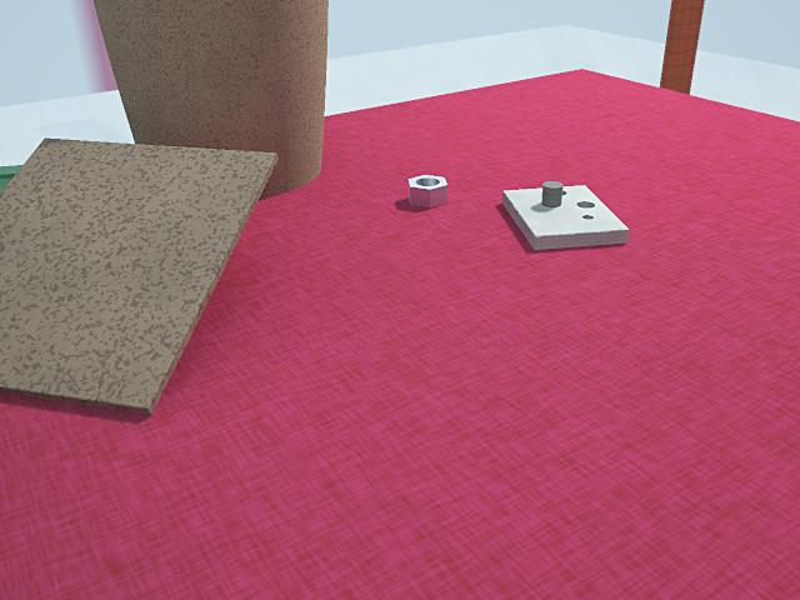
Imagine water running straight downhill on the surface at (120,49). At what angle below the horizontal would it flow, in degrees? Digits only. 85
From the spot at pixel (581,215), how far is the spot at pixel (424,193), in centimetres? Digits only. 10.7
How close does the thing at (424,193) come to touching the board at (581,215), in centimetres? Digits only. 3.8
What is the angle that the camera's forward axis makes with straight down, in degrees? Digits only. 61
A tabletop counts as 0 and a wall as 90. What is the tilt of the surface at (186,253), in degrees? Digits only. 21
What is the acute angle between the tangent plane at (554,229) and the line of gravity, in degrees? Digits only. 88
